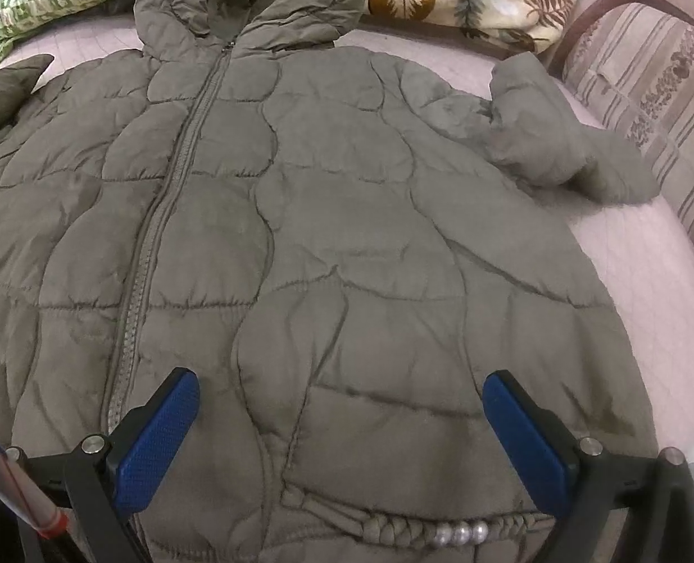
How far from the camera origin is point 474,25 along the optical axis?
447 mm

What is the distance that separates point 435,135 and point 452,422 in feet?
0.708

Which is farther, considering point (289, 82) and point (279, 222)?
point (289, 82)

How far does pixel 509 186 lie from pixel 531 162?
0.025 meters

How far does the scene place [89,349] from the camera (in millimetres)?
114

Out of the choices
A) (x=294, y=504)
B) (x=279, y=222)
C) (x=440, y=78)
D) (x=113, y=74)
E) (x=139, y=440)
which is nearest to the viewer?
(x=139, y=440)

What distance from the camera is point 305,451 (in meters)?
0.110

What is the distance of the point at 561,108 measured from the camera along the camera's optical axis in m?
0.221

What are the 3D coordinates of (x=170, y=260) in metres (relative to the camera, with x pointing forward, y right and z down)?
(0.146, -0.082, -0.009)

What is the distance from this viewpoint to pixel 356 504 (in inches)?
4.03

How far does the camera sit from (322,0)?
0.937 ft

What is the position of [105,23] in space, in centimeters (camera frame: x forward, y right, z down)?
(37.2, -43.4, -46.2)

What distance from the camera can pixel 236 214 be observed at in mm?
171

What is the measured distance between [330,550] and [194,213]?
0.167 meters

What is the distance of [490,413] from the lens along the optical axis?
0.324 feet

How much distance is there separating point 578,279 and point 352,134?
7.19 inches

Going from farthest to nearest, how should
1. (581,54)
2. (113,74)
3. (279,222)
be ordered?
(581,54) > (113,74) > (279,222)

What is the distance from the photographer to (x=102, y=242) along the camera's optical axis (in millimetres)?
144

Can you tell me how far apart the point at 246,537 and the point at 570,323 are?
0.584 feet

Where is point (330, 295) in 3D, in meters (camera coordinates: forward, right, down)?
(0.147, -0.007, 0.006)

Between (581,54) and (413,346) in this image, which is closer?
(413,346)

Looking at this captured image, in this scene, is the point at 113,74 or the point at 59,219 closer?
the point at 59,219

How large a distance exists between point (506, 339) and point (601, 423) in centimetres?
7.4
